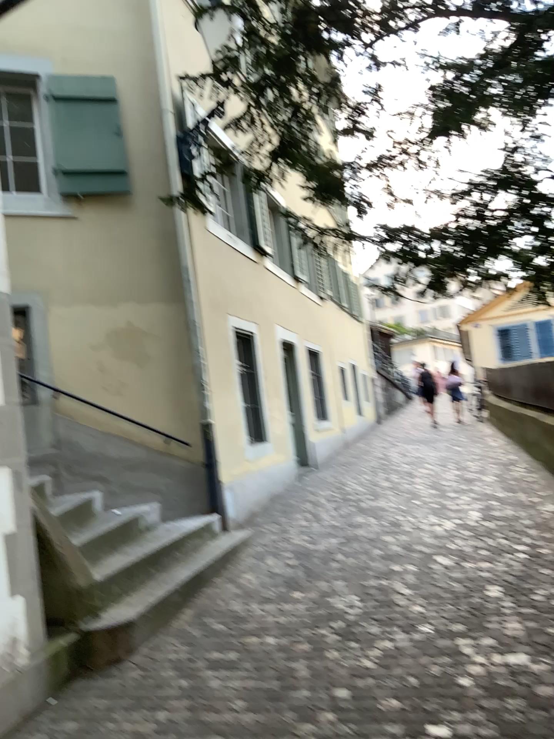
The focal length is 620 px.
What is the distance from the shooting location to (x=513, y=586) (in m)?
3.99

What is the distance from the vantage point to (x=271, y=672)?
3.22 meters

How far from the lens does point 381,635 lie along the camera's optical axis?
352 centimetres

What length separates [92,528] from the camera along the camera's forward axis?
4609 mm

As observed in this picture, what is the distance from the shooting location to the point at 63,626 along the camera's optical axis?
3.53 m

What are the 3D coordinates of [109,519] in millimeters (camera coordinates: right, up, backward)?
(-1337, -1208, -4898)

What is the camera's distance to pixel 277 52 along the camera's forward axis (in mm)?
3287

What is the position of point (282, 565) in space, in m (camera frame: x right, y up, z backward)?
(0.04, -1.61, -5.00)

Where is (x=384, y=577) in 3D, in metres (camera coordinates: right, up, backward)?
(0.77, -1.53, -4.49)

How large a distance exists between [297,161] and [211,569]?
10.4 ft

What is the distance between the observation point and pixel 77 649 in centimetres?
348

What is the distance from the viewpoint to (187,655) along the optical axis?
139 inches

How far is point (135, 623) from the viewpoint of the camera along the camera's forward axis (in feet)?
12.8

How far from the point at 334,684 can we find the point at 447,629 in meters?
0.82
